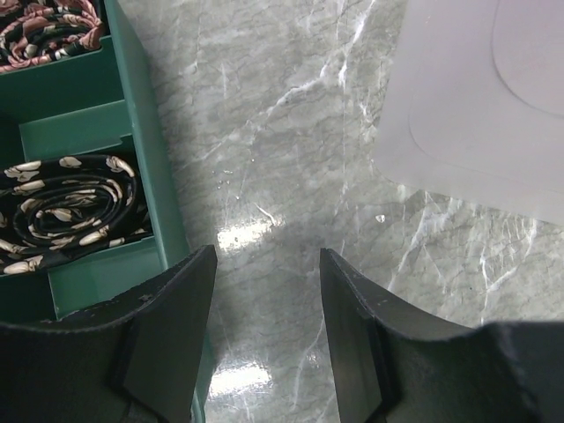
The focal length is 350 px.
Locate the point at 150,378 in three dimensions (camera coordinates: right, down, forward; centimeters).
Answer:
(-3.0, 3.7, 7.8)

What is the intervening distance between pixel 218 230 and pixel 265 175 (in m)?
0.056

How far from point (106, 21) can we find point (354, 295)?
21.7cm

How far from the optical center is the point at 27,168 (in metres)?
0.198

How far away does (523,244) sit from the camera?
270 mm

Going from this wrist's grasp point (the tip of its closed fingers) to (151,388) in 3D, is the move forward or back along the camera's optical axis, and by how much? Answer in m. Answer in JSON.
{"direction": "back", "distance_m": 0.071}

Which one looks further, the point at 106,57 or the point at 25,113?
the point at 25,113

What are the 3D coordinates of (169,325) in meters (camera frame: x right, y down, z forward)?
(-0.029, 0.029, 0.090)

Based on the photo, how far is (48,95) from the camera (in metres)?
0.240

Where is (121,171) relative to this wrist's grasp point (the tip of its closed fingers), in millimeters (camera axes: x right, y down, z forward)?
(-93, -44, 63)

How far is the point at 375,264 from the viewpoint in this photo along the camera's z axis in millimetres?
267

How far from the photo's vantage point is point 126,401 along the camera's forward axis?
69 millimetres

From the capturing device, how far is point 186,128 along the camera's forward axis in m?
0.274

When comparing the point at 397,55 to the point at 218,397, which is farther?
the point at 397,55

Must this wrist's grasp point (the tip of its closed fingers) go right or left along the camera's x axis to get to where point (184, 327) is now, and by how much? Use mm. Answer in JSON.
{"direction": "left", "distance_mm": 23}

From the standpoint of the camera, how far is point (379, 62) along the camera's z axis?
279 mm

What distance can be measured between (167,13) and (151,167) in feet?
0.543

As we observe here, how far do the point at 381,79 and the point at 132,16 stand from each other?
8.25 inches

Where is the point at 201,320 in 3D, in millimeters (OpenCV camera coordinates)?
(-29, 39, 126)

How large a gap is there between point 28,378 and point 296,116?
0.835 feet

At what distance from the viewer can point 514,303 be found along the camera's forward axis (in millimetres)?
266

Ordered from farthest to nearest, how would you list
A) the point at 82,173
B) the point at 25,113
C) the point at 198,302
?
the point at 25,113
the point at 82,173
the point at 198,302

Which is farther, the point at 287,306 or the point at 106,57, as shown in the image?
the point at 287,306

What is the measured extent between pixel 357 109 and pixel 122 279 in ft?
0.742

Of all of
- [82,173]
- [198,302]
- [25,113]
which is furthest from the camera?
[25,113]

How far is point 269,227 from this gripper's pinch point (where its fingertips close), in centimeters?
11.9

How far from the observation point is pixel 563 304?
0.267 metres
